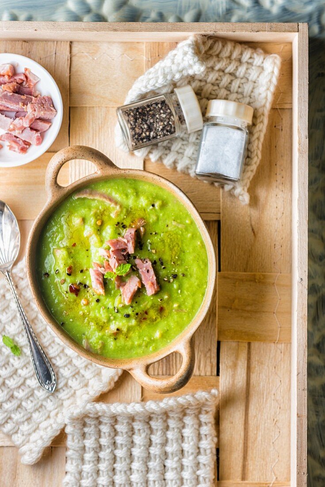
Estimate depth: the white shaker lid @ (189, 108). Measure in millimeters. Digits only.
604
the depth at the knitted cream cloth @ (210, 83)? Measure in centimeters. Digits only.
62.2
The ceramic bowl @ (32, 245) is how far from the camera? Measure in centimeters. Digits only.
58.5
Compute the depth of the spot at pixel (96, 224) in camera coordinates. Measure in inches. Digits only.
23.3
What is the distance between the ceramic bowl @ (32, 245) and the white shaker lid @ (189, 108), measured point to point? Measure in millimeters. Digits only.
168
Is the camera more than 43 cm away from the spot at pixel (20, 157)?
yes
